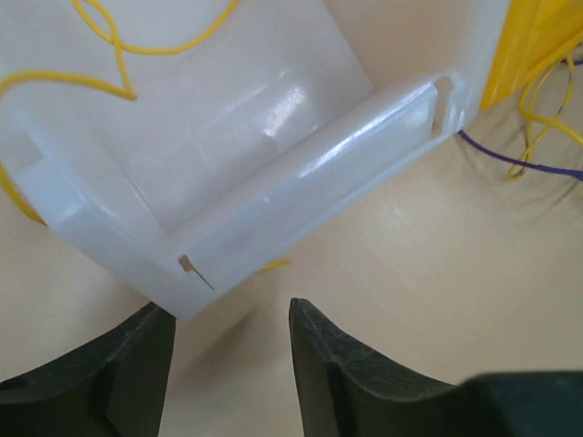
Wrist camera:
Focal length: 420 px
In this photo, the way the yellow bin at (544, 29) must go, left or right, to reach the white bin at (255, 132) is left.
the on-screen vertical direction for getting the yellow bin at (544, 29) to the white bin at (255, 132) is down
